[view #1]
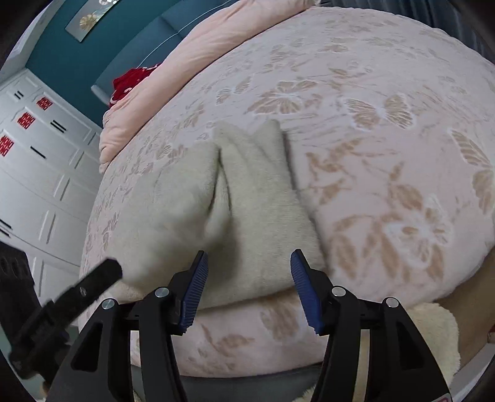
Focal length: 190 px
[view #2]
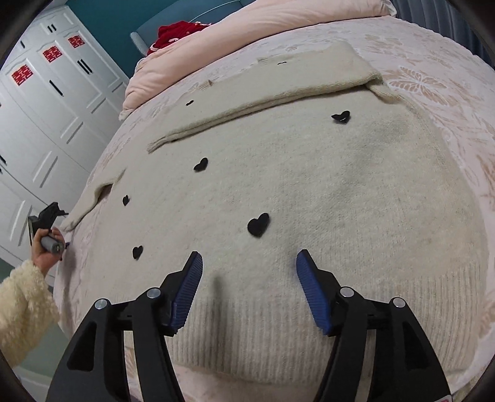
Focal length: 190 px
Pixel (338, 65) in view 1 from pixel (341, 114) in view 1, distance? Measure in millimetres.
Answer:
That's roughly 177 millimeters.
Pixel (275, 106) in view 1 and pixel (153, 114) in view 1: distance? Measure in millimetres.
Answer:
Approximately 840 millimeters.
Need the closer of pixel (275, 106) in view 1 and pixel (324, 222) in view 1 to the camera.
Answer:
Pixel (324, 222) in view 1.
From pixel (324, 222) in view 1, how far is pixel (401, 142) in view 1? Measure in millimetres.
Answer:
Around 135 millimeters, point to point.
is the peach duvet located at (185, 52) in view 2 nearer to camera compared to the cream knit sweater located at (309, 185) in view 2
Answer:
Nope
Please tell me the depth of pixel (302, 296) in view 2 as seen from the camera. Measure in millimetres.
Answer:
It's about 108 millimeters away.
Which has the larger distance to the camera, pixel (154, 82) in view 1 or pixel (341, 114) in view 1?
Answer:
pixel (154, 82) in view 1
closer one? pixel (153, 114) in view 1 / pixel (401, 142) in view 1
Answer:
That would be pixel (401, 142) in view 1.
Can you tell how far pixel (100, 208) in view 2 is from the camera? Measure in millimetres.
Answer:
Roughly 343 millimeters from the viewpoint.
